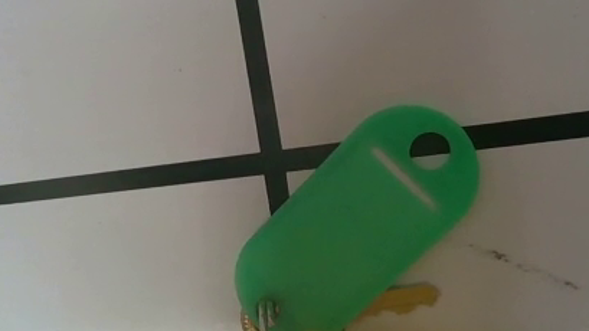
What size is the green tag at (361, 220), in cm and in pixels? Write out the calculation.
Real size ≈ 4.3 cm
Endpoints: (276, 306), (457, 126)
Size in the image = √((457 − 276)² + (306 − 126)²) = 255 px
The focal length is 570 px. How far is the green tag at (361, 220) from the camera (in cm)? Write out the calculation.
Depth = focal length × real size / size in the image = 570 × 4.3 / 255 = 9.6 cm
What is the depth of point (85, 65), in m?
0.10
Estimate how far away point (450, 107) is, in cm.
9.1
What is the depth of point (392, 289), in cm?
9.7
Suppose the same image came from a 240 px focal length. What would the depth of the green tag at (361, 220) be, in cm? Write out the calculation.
Depth = focal length × real size / size in the image = 240 × 4.3 / 255 = 4.0 cm
